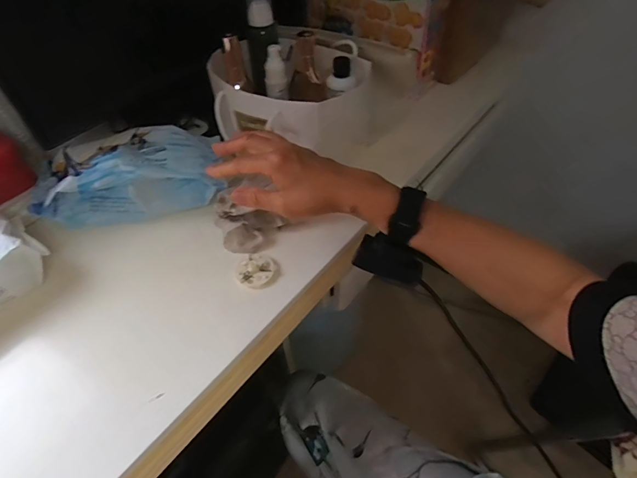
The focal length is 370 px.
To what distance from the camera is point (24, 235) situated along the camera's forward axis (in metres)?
0.426

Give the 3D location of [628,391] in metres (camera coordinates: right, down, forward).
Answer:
(0.229, 0.113, 0.277)

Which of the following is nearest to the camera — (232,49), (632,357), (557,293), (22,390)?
(632,357)

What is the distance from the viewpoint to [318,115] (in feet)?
1.460

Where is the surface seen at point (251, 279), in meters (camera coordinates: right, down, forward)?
(-0.075, 0.046, 0.417)

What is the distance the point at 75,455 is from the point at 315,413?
31.0 centimetres

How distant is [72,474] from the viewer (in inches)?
16.74

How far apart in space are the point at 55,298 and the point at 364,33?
0.613 m

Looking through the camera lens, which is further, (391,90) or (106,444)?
(391,90)

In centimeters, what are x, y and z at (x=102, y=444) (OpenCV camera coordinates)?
(-26.0, 24.7, 45.1)

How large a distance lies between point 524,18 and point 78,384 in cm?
90.2

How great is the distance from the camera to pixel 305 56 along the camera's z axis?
20.29 inches

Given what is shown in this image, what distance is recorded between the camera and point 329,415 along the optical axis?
0.564m

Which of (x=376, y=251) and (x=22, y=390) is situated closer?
(x=376, y=251)

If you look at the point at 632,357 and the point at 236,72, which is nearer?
the point at 632,357

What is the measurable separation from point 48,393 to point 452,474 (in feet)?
1.683

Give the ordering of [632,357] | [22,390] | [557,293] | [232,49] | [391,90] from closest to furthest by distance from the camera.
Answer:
[632,357] → [557,293] → [22,390] → [232,49] → [391,90]

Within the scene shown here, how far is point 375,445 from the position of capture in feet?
1.740

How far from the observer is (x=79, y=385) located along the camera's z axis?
0.456 metres

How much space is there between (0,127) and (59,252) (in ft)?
0.653

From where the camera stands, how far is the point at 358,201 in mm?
354

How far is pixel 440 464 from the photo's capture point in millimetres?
504

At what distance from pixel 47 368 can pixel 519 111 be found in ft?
3.018
